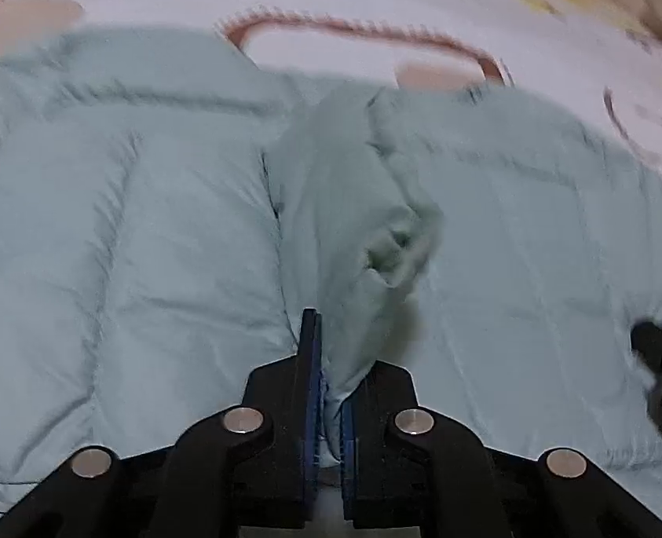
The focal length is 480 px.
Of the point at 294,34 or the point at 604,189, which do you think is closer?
the point at 604,189

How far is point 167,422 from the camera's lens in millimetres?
109

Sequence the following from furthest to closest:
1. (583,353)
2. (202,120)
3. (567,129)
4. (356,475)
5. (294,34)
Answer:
1. (294,34)
2. (567,129)
3. (202,120)
4. (583,353)
5. (356,475)

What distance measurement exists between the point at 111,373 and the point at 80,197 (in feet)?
0.232

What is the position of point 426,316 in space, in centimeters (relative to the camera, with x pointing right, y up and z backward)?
(3.2, -1.6, -16.2)

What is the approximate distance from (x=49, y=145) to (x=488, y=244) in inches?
7.24

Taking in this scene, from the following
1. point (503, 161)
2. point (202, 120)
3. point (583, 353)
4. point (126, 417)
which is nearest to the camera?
point (126, 417)

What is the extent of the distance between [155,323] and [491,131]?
0.216m

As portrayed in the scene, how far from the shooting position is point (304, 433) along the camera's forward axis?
2.98 inches

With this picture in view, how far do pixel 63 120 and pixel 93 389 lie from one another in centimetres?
12.5

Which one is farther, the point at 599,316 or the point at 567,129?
the point at 567,129

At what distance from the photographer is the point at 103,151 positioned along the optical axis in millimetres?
169

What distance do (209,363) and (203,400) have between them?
11mm

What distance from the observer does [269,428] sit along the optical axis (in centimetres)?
7.4

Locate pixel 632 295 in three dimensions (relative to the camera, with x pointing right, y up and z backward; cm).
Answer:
(14.0, -1.6, -19.5)

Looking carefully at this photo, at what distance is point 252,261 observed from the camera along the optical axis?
5.93 inches

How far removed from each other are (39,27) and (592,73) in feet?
1.806

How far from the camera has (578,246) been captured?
20.8 centimetres

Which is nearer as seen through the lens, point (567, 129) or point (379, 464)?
point (379, 464)

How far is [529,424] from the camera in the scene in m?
0.143

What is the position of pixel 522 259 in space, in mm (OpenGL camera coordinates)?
(80, 3, -193)

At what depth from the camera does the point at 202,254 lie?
149 mm

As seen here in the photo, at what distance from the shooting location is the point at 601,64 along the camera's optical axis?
0.499 metres
